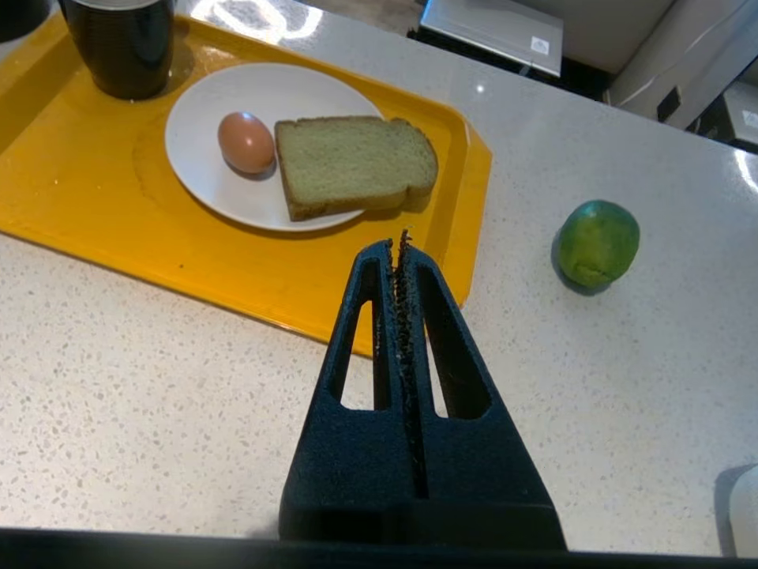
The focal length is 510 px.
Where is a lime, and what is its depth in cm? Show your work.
Pixel: (599, 234)
Opposite edges: (574, 281), (620, 206)
Size in the image = √((620 - 574)² + (281 - 206)²) = 88 px
Physical size ≈ 7.3 cm
Distance = focal length · physical size / size in the image = 510 · 7.3 / 88 = 42.3 cm
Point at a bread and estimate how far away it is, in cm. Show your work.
Pixel: (358, 160)
Opposite edges: (281, 172), (433, 150)
Size in the image = √((433 - 281)² + (172 - 150)²) = 154 px
Physical size ≈ 13.4 cm
Distance = focal length · physical size / size in the image = 510 · 13.4 / 154 = 44.4 cm
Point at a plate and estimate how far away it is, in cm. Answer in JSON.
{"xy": [280, 92], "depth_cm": 48.8}
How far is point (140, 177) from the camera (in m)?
0.420
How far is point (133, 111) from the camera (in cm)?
45.6
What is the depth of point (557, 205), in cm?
50.2
